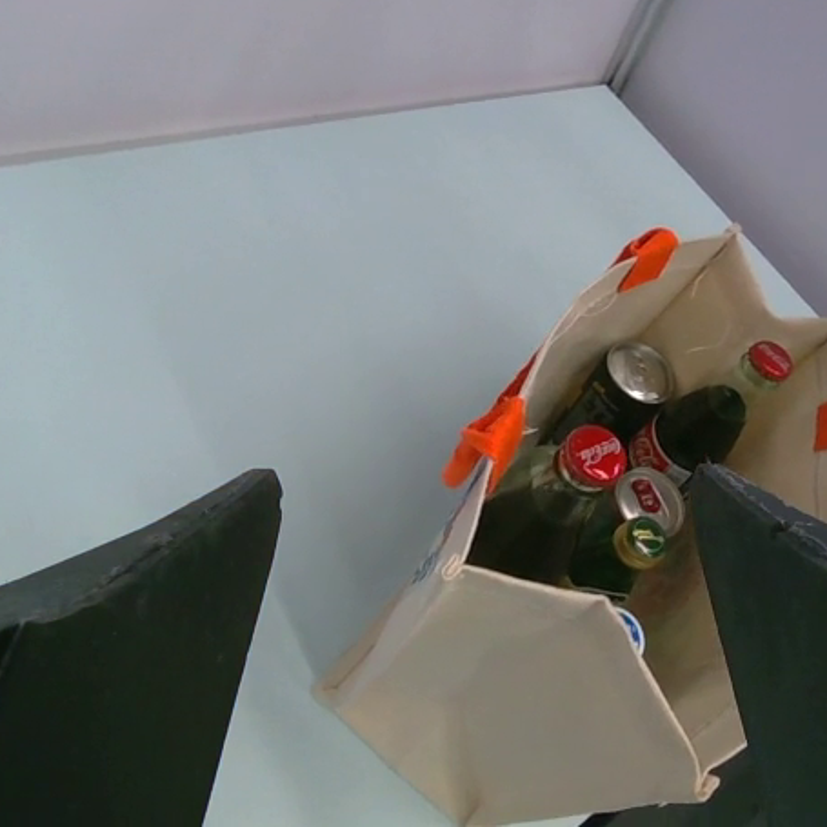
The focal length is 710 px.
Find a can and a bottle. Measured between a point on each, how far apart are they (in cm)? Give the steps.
Can: pixel (627, 382), depth ≈ 51.0 cm
Bottle: pixel (697, 428), depth ≈ 47.0 cm
Difference in the image plane ≈ 4.9 cm
Depth difference = 51.0 − 47.0 = 4.0 cm
Straight-line distance = √(difference in the image plane² + depth difference²) = √(4.9² + 4.0²) = 6.3 cm
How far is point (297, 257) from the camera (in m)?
0.666
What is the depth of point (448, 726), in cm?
42.7
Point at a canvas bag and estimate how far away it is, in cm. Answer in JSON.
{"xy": [504, 691], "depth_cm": 35.9}
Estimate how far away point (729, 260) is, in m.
0.465
